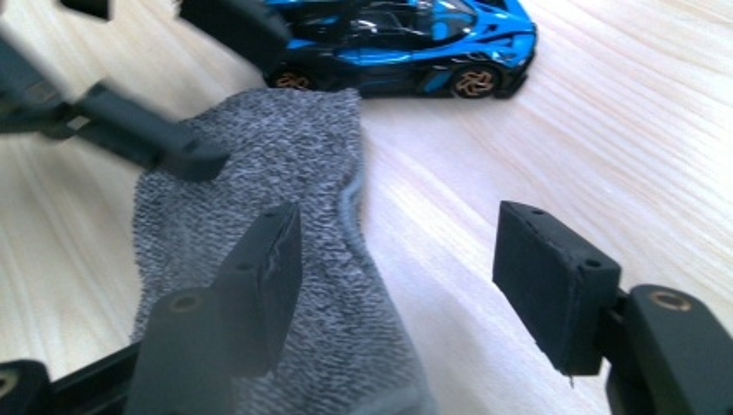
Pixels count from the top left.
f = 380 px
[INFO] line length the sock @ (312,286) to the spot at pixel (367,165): 67 mm
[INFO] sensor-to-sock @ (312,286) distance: 138 mm
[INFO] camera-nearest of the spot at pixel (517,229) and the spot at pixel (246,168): The spot at pixel (517,229)
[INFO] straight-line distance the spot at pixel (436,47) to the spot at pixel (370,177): 69 mm
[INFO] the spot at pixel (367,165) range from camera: 178 mm
